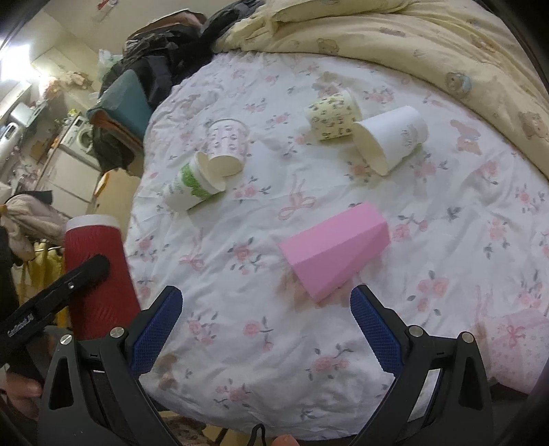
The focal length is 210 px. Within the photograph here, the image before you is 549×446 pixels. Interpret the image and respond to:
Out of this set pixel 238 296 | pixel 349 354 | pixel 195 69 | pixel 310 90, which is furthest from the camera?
pixel 195 69

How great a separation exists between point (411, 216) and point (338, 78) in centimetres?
29.1

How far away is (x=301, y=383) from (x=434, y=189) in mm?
255

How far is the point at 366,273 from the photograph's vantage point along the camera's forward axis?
195 millimetres

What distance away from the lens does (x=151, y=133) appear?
19.15 inches

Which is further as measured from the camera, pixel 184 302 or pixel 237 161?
pixel 237 161

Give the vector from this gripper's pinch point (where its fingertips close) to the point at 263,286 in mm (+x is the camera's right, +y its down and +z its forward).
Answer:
(-4, 31, 108)

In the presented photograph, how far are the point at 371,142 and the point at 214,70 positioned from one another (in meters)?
0.618

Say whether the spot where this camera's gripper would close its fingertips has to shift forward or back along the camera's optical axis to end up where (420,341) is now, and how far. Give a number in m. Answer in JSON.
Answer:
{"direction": "back", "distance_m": 0.073}

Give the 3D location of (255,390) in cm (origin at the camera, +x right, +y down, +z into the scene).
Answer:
(-1.2, 17.3, 17.6)

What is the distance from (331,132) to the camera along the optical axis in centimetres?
25.1

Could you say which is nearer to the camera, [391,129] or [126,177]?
[391,129]

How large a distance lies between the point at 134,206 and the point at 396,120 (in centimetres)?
45.7

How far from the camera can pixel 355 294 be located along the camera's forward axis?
0.107 metres

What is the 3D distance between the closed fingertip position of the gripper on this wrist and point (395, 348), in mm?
85

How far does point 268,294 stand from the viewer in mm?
231

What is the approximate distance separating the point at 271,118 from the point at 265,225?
205mm

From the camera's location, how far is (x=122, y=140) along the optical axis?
489 mm

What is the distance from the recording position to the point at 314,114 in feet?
0.793

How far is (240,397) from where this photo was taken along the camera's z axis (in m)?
0.176

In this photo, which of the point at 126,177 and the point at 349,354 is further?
the point at 126,177

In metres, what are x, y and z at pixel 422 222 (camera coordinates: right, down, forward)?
(0.169, -0.006, 0.184)

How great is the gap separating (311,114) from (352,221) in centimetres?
15.9

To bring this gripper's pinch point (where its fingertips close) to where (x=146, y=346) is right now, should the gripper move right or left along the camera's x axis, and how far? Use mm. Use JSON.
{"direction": "left", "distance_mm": 51}

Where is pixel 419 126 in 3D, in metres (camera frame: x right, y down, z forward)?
(0.176, -0.117, 0.173)

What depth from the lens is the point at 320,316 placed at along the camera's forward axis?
195 mm

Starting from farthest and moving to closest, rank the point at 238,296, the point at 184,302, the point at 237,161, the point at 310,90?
the point at 310,90
the point at 237,161
the point at 184,302
the point at 238,296
